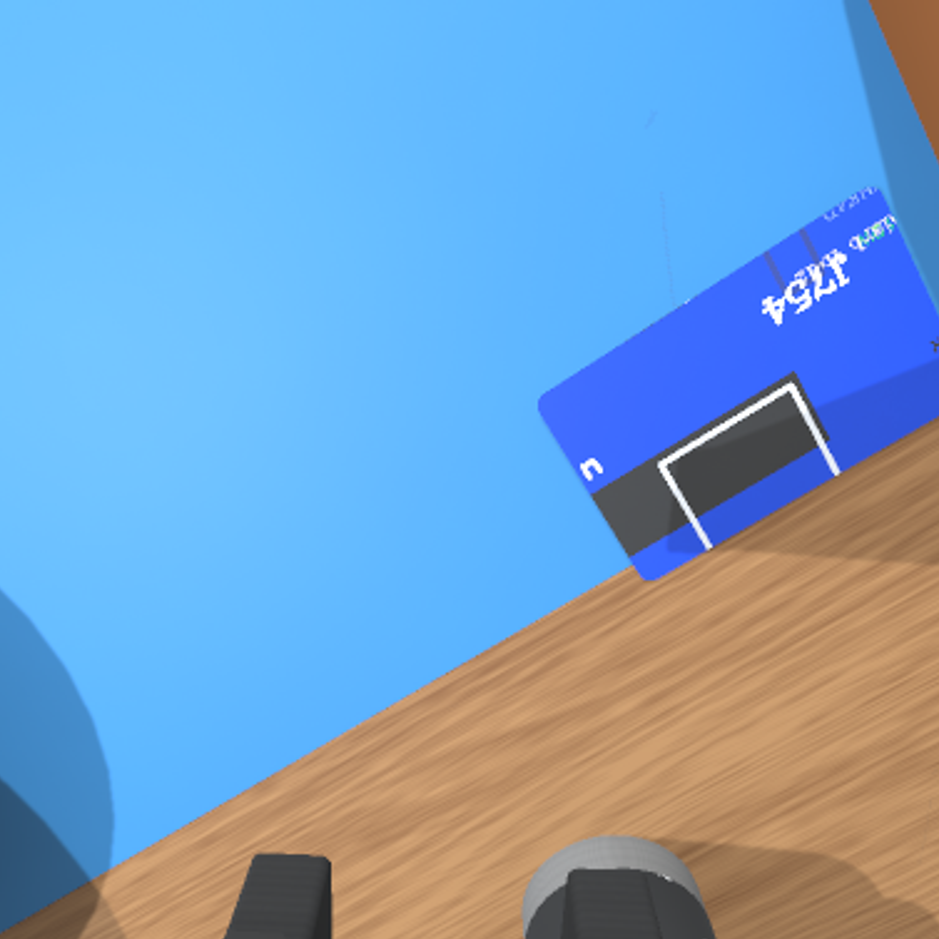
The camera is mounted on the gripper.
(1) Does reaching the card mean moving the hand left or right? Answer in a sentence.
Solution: The lateral correction needed for the card is to the right.
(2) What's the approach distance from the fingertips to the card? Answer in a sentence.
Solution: Depth-wise, along the approach, the card lies in front of the fingers by 0.138 meters.
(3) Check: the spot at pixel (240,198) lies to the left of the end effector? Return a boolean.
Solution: True
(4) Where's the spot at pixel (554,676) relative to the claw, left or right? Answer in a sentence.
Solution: In this image, the spot at pixel (554,676) sits on the gripper's right.
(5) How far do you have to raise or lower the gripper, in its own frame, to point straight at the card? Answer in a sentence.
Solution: Looking through the wrist camera, the vertical separation between the gripper's forward line and the card is 0.039 meters up.
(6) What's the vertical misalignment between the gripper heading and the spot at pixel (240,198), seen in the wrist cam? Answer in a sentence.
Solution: From the hand camera's perspective, the spot at pixel (240,198) is offset from the gripper centerline by 0.079 meters up.
